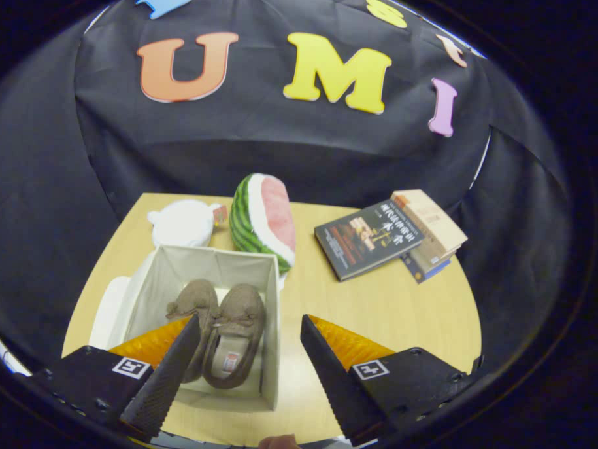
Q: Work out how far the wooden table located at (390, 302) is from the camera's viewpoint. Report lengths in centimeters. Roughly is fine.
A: 47 cm.
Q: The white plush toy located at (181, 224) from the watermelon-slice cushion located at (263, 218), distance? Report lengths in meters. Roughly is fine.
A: 0.18 m.
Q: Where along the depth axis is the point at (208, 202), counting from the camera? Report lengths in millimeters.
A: 637 mm.
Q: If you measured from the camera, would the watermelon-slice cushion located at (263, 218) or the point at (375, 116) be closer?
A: The watermelon-slice cushion located at (263, 218).
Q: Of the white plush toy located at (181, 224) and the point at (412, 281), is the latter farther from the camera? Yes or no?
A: Yes.
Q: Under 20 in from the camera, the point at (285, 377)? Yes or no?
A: Yes.
